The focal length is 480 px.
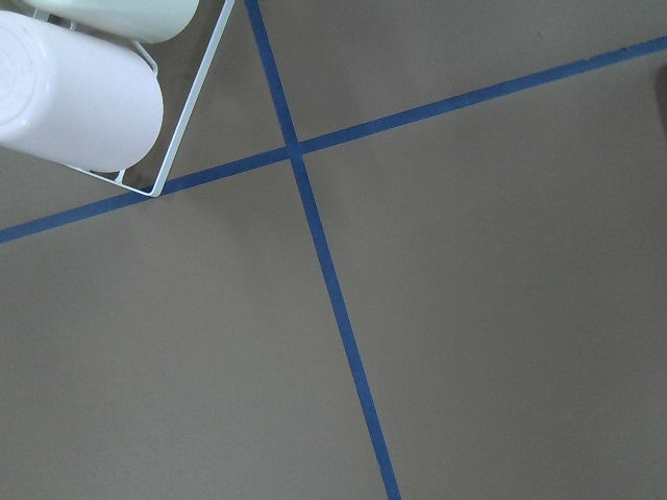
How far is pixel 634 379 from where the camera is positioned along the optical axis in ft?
1.23

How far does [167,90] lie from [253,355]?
21.5 centimetres

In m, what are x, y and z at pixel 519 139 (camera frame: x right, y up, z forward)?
(0.142, 0.087, 0.372)

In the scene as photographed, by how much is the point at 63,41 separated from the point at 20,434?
12.27 inches

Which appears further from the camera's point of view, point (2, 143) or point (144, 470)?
point (144, 470)

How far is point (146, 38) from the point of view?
28.5 cm

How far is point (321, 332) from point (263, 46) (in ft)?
0.74

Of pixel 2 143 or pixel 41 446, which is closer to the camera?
pixel 2 143

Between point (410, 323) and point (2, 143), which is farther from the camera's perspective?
point (410, 323)

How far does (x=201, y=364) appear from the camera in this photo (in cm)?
37.7

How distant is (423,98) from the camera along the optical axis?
37.1 cm

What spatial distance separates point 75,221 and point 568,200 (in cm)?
38.0

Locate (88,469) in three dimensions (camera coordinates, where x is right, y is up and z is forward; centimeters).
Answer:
(-19.3, -17.0, 37.9)

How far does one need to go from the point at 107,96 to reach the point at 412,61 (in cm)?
22.6

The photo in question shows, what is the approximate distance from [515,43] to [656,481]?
36.0 centimetres

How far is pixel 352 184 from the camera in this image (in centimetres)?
37.3

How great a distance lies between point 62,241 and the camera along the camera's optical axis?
37.5 centimetres

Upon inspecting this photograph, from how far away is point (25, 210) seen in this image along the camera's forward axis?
0.37m

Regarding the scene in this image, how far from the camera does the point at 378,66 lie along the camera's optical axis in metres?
0.37

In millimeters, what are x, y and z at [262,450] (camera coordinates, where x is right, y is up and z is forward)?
(-56, -155, 379)

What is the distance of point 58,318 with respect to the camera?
14.81 inches
